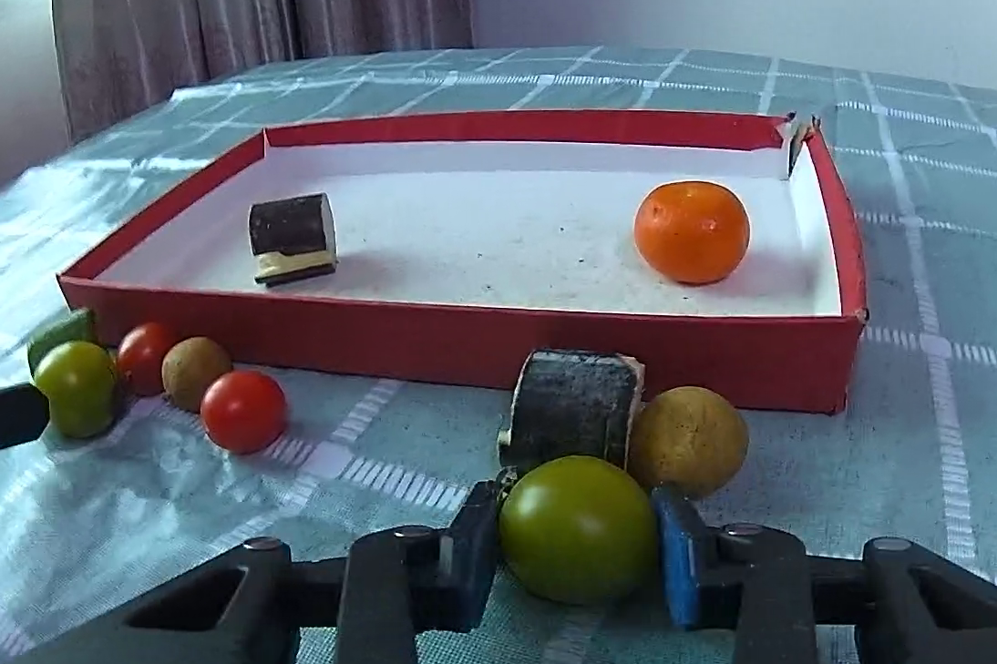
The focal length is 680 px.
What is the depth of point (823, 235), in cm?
26.0
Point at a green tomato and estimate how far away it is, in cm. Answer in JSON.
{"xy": [575, 525], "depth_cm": 12.1}
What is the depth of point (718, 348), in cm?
18.9
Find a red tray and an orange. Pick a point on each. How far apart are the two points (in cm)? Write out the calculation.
Red tray: at (484, 232), depth ≈ 30.8 cm
Orange: at (692, 229), depth ≈ 24.8 cm
Offset in the image plane ≈ 8.5 cm
Depth offset = 30.8 - 24.8 = 6.0 cm
Total distance = √(offset in the image plane² + depth offset²) = √(8.5² + 6.0²) = 10.4 cm
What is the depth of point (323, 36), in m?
1.07
